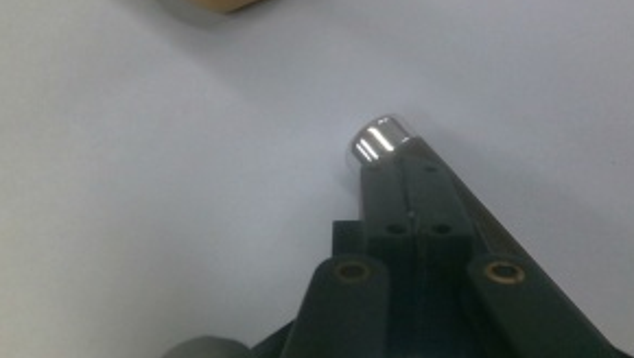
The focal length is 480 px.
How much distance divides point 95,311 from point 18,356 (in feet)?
0.076

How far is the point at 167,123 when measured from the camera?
15.1 centimetres

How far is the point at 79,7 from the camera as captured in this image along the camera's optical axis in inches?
6.94

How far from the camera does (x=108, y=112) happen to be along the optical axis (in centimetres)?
15.7

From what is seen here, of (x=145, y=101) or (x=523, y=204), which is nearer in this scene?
(x=523, y=204)

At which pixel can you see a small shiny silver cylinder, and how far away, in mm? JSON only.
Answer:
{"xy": [381, 136], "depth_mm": 118}

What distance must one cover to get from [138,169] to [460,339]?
4.35 inches

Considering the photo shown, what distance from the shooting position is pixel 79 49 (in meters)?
0.169

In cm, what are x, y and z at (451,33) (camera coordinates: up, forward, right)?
(4.5, 14.1, 4.1)

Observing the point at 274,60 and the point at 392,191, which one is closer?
the point at 392,191

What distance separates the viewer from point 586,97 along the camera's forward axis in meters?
0.125

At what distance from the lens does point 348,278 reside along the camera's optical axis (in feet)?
0.225

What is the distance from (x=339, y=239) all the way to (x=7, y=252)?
113 millimetres

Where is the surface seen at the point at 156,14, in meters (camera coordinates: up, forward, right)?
(0.057, 0.168, -0.055)

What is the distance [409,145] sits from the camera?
0.357 ft

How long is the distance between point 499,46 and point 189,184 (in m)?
0.100

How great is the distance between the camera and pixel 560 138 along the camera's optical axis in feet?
0.404

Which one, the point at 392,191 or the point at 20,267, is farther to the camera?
the point at 20,267
